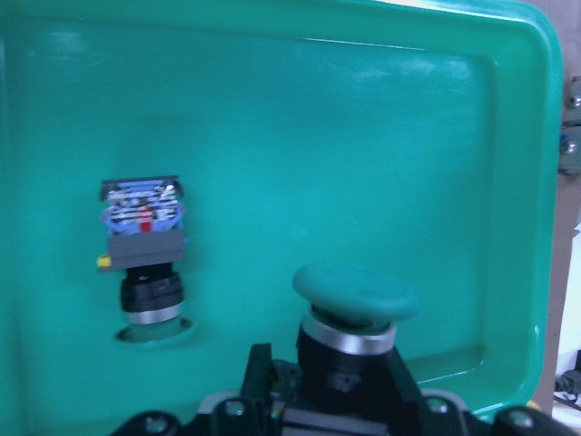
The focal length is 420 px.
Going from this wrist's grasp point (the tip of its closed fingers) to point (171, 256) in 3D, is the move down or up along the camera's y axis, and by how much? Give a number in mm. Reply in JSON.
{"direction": "up", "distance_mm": 41}

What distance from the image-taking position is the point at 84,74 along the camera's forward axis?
0.20 metres

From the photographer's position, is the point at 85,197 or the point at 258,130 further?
the point at 258,130

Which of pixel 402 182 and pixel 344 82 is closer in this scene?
pixel 344 82

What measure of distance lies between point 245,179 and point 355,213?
0.07 m

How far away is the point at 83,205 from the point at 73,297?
0.154 feet

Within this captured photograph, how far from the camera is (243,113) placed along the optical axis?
228 mm

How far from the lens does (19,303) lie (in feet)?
0.63

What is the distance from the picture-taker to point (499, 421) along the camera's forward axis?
0.10 m

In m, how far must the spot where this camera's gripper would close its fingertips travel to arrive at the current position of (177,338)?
0.08

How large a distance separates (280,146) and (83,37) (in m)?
0.11

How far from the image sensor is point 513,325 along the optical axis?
28.5cm

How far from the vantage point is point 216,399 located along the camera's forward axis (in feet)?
0.40

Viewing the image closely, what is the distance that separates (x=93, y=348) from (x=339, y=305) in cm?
15.4

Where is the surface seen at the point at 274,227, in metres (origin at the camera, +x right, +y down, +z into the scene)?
(-0.012, 0.007, 0.241)

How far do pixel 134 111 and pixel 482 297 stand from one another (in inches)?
10.02

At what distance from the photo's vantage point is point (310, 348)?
0.13m

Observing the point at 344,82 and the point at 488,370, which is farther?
the point at 488,370

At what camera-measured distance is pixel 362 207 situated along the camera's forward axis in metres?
0.26

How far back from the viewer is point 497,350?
0.30 metres

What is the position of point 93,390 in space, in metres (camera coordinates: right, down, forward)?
(-0.106, 0.092, 0.219)

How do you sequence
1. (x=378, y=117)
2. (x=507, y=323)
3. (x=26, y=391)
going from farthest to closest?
1. (x=507, y=323)
2. (x=378, y=117)
3. (x=26, y=391)

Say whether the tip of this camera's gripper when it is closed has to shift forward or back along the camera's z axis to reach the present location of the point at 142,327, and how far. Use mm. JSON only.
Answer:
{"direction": "forward", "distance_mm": 38}

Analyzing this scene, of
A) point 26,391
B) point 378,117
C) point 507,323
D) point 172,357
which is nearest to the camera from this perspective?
point 26,391

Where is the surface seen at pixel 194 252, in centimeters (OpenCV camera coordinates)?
(-5.5, 2.0, 22.9)

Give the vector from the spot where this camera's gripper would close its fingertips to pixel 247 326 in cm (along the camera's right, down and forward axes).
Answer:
(-3.9, 0.4, 8.3)

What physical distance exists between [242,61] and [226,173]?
60 millimetres
